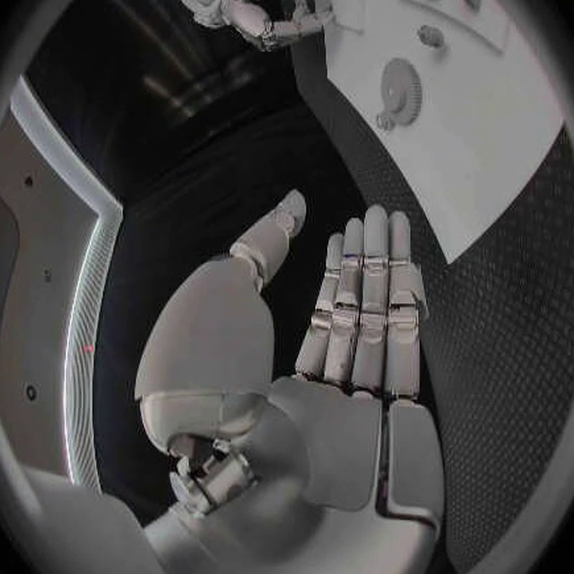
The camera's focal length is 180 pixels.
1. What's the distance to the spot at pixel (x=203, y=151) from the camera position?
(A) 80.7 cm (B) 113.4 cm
B
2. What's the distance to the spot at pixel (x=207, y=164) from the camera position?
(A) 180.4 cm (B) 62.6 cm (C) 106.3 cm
C
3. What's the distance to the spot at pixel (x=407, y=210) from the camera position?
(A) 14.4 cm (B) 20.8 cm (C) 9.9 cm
B
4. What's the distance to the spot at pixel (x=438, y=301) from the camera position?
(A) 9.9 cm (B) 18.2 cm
B
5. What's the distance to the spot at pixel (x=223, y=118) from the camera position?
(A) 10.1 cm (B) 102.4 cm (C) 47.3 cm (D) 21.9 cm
B
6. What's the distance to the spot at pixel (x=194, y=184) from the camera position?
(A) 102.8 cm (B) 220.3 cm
A
